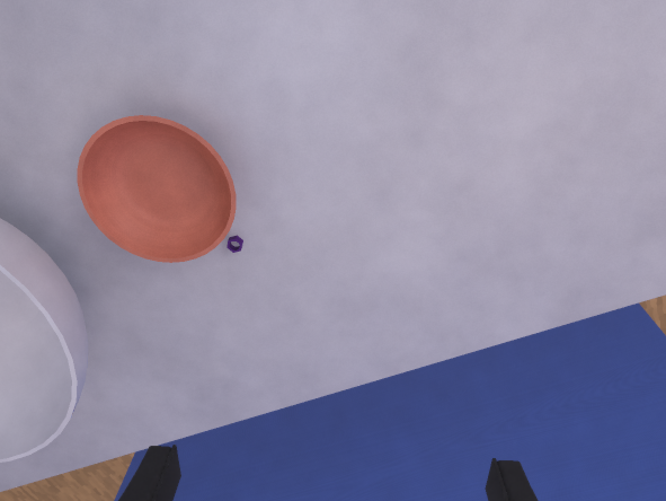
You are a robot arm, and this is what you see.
the nut at (233, 247)/point (154, 403) closer to camera:
The nut at (233, 247)
distance point (355, 29) to the bowl at (157, 189):
0.154m
closer one (point (35, 161), point (206, 468)):
Point (35, 161)
depth at the bowl at (157, 189):
0.322m
the nut at (233, 247) → point (206, 468) length:
0.631m
